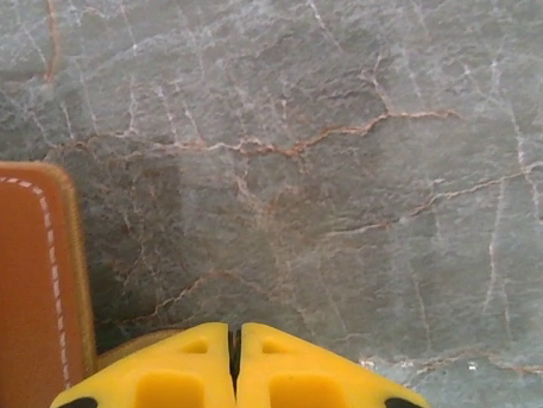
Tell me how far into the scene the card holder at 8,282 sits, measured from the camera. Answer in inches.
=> Depth: 3.3 inches.
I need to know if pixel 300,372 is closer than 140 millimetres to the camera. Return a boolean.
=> True
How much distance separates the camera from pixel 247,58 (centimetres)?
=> 9.0 centimetres.
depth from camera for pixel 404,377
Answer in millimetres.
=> Somewhere near 103 millimetres.
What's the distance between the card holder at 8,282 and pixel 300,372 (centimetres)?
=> I get 5.4 centimetres.
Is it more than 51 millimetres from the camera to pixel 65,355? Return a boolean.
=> True
